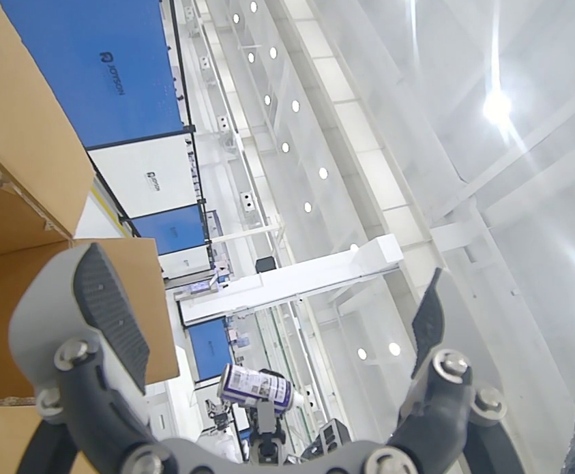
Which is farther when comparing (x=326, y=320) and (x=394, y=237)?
(x=326, y=320)

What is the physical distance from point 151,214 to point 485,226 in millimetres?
4396

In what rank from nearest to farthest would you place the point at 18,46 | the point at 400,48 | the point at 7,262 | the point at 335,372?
the point at 18,46, the point at 7,262, the point at 400,48, the point at 335,372

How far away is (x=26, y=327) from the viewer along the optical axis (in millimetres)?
75

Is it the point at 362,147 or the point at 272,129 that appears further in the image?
the point at 272,129

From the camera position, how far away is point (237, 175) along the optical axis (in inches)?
282.99

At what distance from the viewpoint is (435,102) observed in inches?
180.50

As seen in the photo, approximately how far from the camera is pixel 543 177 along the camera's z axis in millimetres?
3649

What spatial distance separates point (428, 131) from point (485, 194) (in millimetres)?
1171

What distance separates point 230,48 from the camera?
7.802m

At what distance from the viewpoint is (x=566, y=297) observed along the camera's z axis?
3633mm

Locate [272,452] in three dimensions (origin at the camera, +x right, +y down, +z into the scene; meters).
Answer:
(-0.019, 0.285, 0.410)

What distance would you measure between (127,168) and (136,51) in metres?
1.352

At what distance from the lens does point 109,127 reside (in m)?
2.799

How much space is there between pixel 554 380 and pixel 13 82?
524.8 centimetres

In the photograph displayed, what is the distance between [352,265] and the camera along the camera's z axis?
542.7cm

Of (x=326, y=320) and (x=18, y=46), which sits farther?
(x=326, y=320)

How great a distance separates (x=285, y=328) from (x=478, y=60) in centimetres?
572.8

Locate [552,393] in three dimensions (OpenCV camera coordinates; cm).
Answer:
(320.2, 188.1, 382.1)

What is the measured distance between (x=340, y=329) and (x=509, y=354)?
3.123 m

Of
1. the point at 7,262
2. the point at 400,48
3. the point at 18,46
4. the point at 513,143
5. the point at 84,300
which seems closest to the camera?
the point at 84,300

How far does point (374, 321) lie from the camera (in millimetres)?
5977

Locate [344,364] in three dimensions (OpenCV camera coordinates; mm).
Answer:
(1170, 2587, 6546)
